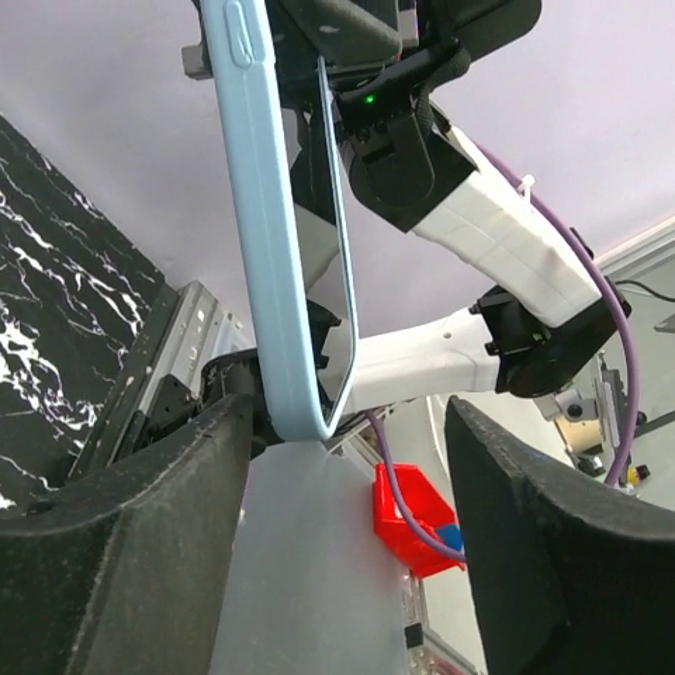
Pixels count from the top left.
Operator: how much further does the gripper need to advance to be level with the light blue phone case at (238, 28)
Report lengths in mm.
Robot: 24 mm.
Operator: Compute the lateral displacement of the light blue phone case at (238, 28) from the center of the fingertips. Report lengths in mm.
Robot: 19 mm to the left.
